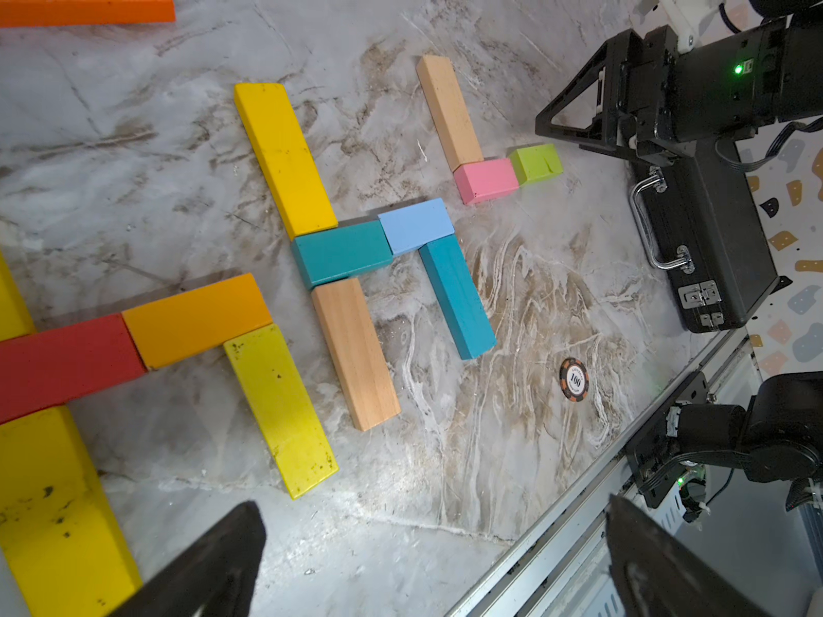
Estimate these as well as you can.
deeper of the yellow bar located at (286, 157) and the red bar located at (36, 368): the yellow bar
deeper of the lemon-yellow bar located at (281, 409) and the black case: the black case
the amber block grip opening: 0.03 m
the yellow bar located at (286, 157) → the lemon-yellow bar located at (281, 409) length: 0.14 m
